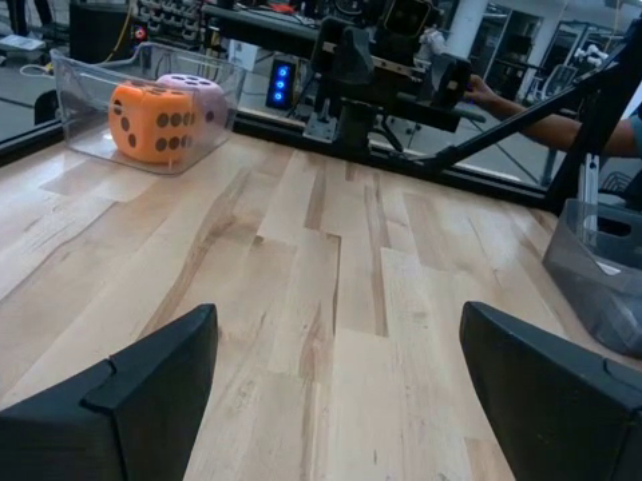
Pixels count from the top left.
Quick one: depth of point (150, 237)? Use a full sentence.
From the viewpoint of this photo, point (150, 237) is 385 mm away.
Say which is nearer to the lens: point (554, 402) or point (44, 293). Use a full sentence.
Comparing point (554, 402) and point (44, 293), the smaller distance from the camera belongs to point (554, 402).
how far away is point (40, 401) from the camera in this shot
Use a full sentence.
Seen from the camera, point (40, 401) lies at a depth of 59 mm.
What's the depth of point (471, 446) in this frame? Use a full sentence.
Point (471, 446) has a depth from the camera of 270 mm.
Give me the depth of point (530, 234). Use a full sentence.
Looking through the camera, point (530, 234) is about 625 mm away.
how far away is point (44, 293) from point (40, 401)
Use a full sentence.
The direct distance between point (40, 401) and point (44, 293) works out to 280 mm.
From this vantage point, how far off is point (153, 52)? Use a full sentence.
From the lens, point (153, 52) is about 663 mm away.
